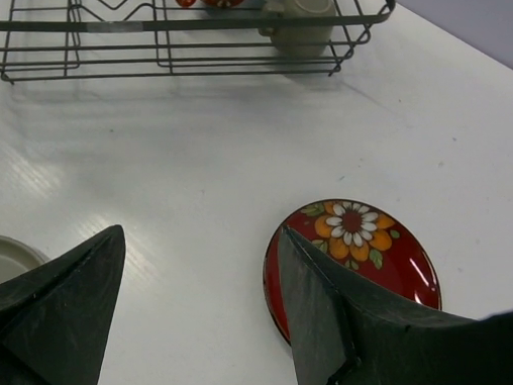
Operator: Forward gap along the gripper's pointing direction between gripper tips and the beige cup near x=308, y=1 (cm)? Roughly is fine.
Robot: 33cm.
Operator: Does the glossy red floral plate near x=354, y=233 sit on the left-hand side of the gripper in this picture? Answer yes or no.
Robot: No.
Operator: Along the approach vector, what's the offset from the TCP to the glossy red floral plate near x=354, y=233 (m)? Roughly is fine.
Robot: 0.13m.
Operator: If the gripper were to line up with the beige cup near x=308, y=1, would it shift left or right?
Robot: Right.
